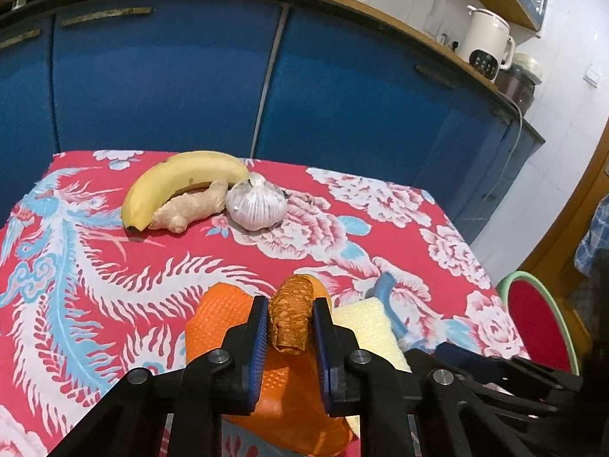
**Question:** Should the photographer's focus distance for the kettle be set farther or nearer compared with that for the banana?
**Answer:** Farther.

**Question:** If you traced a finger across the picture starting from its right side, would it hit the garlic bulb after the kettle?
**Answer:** Yes.

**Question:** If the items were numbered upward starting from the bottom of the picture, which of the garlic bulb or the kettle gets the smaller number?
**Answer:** The garlic bulb.

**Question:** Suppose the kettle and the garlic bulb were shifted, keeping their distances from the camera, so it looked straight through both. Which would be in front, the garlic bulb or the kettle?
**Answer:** The garlic bulb.

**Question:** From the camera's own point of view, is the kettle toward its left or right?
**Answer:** Right.

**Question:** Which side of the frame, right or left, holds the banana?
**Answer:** Left.

